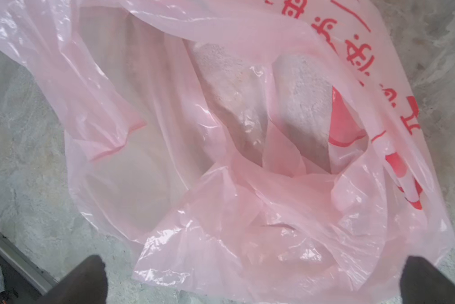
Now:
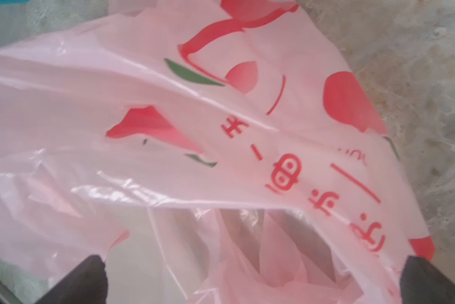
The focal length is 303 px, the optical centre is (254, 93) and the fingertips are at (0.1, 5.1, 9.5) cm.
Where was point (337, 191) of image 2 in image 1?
[335, 18]
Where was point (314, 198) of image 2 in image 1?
[317, 23]
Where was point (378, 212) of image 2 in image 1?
[368, 38]
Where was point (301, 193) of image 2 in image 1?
[306, 20]
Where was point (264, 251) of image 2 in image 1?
[267, 154]
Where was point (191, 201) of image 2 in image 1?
[220, 19]
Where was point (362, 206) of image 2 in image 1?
[356, 30]
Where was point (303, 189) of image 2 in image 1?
[308, 17]
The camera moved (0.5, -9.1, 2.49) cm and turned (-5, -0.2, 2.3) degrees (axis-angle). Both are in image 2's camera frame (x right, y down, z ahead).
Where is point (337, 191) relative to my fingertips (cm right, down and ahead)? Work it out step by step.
Same point in image 1: (335, 18)
Lens distortion: small
Without the rotation = (335, 18) rotated by (5, 0.2, -2.3) degrees = (335, -14)
Disparity in y = -14 - 191 = -205 px
Pixels from centre = -14 - 93 = -107 px
Depth = (focal length * move down - pixels from centre * move ahead) / disparity = (303 * (-9.1) - (-107) * 2.49) / (-205) = (-2757.3 - (-266.43)) / (-205) = -2490.87 / (-205) = 12.2 cm
Right of the camera ~ 3.3 cm
Down from the camera ~ 3.6 cm
Offset = (right, down, depth) - fingertips = (3.3, 3.6, 12.2) - (0.1, 5.1, 9.5) = (3.2, -1.5, 2.7) cm
Between the fingers? no
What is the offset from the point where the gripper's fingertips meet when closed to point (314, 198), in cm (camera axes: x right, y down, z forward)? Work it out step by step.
Same point in image 1: (317, 23)
Lens distortion: small
Without the rotation = (317, 23) rotated by (5, 0.2, -2.3) degrees = (316, -8)
Disparity in y = -8 - 198 = -206 px
Pixels from centre = -8 - 93 = -101 px
Depth = (focal length * move down - pixels from centre * move ahead) / disparity = (303 * (-9.1) - (-101) * 2.49) / (-206) = (-2757.3 - (-251.49)) / (-206) = -2505.81 / (-206) = 12.2 cm
Right of the camera ~ 2.5 cm
Down from the camera ~ 3.9 cm
Offset = (right, down, depth) - fingertips = (2.5, 3.9, 12.2) - (0.1, 5.1, 9.5) = (2.4, -1.2, 2.7) cm
Between the fingers? no
